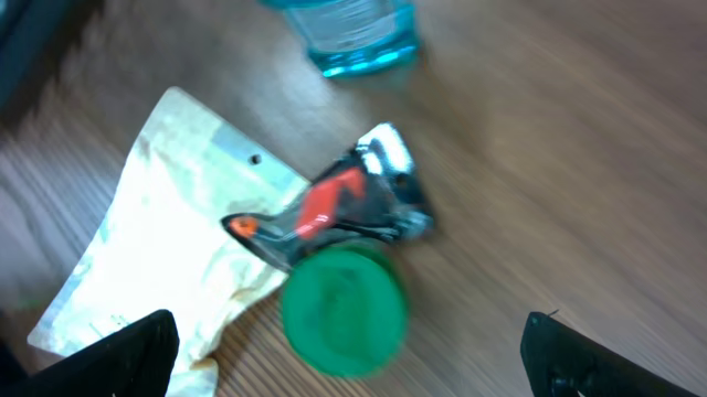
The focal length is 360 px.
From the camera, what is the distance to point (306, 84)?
0.279m

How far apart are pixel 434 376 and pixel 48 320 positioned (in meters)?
0.301

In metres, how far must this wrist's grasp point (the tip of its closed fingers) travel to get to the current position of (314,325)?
0.098

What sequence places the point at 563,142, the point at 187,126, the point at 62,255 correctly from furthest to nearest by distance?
the point at 62,255 > the point at 187,126 > the point at 563,142

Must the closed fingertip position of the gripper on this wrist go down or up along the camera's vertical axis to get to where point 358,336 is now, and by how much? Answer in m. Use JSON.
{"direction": "down", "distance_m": 0.035}

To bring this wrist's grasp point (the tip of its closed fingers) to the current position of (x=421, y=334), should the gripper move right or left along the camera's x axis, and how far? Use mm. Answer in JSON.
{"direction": "right", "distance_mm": 51}

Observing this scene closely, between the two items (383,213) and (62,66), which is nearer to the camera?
(383,213)

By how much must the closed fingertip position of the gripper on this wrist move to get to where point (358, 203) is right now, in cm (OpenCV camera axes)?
(0.6, -3.1, 14.9)

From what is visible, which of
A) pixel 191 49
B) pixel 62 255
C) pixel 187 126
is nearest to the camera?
pixel 187 126

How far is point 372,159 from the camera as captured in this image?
25.7 centimetres

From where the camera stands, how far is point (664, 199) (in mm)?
226

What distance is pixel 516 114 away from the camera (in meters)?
0.246

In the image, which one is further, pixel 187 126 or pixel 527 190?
pixel 187 126

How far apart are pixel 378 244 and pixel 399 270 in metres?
0.024

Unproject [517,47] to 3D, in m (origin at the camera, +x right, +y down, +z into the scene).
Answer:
(0.116, -0.104, 0.247)

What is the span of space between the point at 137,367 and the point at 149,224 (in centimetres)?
21.7

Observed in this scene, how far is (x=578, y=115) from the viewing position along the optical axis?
0.780 ft

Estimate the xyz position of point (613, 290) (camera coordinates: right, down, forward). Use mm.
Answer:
(171, 60, 230)

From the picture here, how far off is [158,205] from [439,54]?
0.771ft

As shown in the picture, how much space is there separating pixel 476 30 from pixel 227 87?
19.7cm

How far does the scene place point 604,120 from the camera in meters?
0.234

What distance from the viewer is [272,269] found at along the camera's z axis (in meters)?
0.259

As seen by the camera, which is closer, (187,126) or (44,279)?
(187,126)

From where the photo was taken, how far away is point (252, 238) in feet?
0.796

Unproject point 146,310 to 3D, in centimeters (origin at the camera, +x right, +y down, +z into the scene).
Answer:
(-15.0, 8.3, 26.2)

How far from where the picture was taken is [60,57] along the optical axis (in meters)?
0.330

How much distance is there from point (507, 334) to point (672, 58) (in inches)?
8.20
